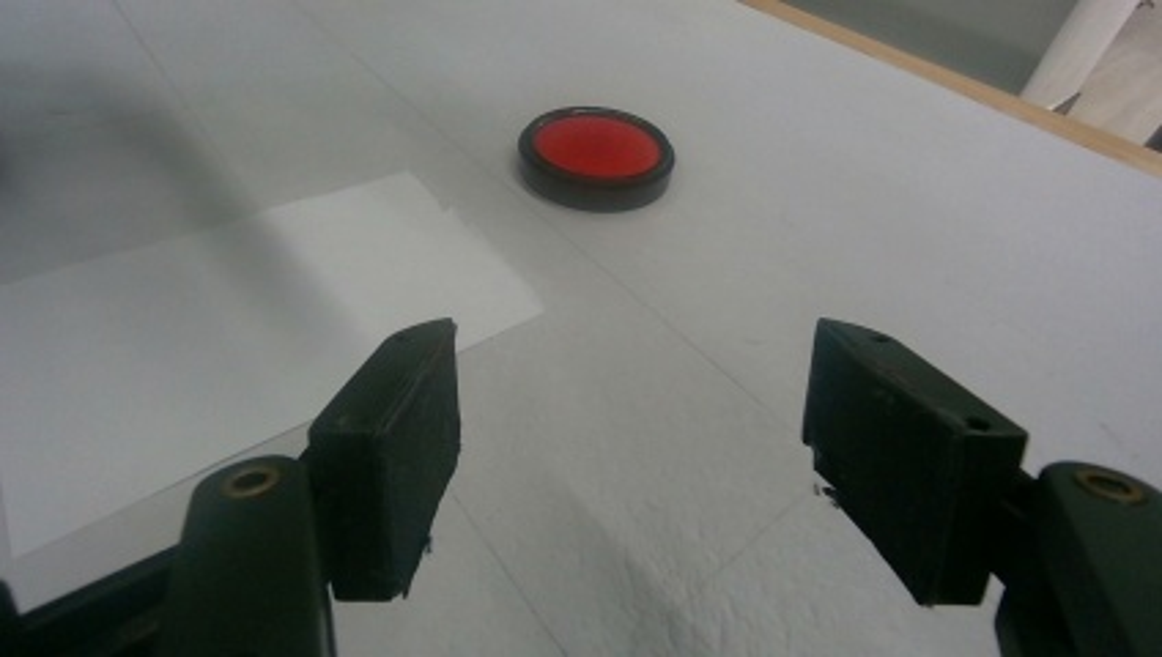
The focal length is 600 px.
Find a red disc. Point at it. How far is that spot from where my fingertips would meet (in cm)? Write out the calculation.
Where the fingertips would meet: at (627, 362), depth ≈ 11.2 cm
Red disc: at (598, 146), depth ≈ 26.1 cm
Ahead = object depth − fingertip depth = 26.1 − 11.2 = 14.9 cm
Right of the fingertips ≈ -0.1 cm
Down from the fingertips ≈ -8.6 cm
Distance = √(ahead² + right² + down²) = √(14.9² + (-0.1)² + (-8.6)²) = 17.2 cm
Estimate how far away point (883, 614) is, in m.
0.142
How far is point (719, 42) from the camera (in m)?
0.392
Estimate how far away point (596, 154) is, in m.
0.257
